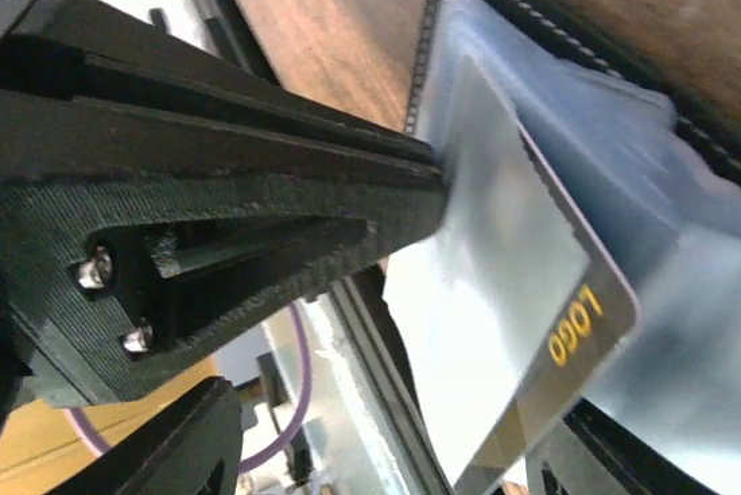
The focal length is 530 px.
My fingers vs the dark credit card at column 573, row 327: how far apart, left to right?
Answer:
It's 25 millimeters to the right.
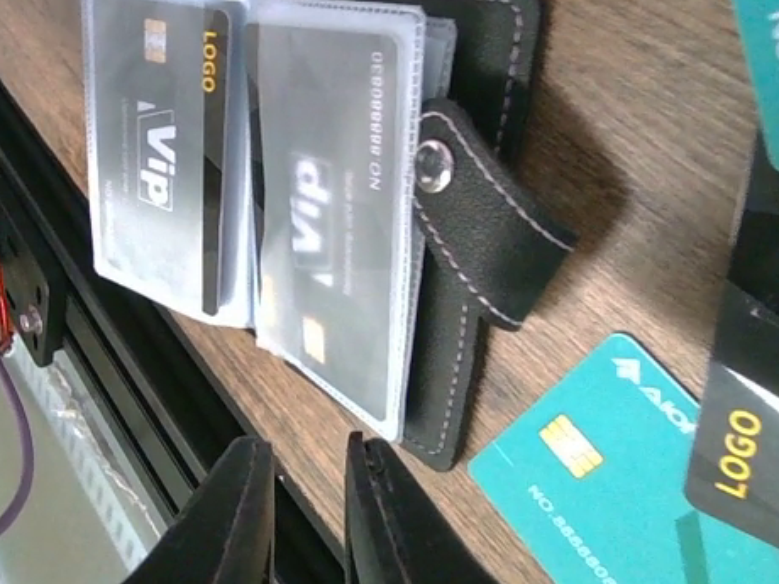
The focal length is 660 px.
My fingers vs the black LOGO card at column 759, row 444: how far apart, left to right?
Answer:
It's 70 millimeters to the right.
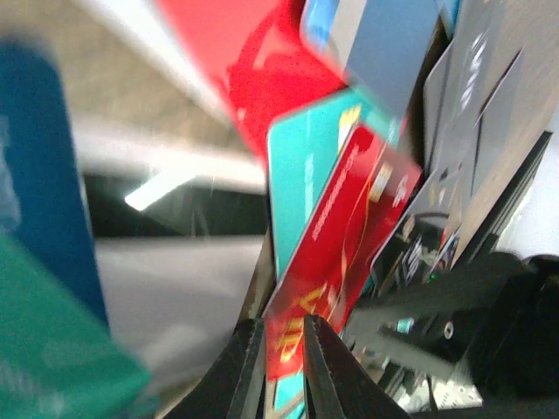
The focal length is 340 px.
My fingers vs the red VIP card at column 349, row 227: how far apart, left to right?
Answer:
It's 21 millimeters to the right.
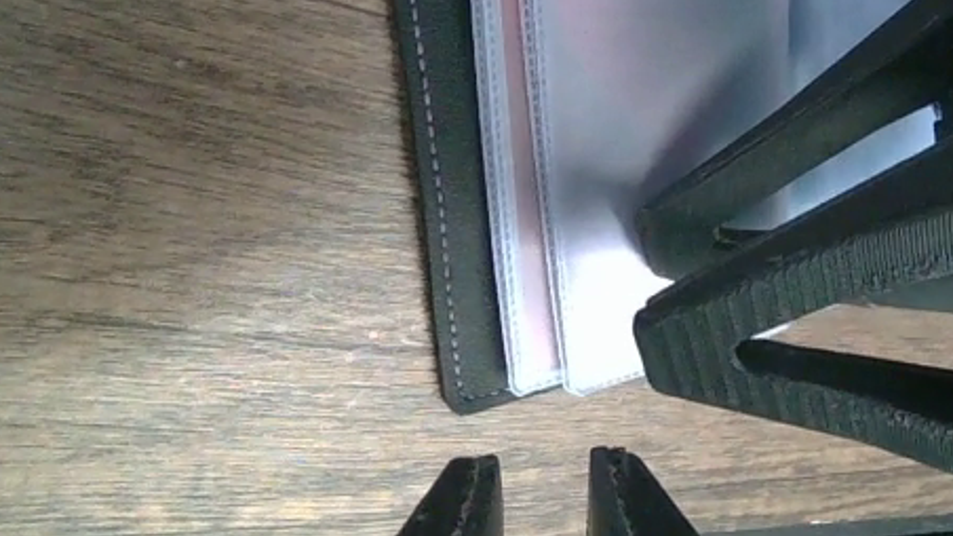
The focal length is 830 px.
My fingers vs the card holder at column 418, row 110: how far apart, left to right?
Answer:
It's 23 millimeters to the left.
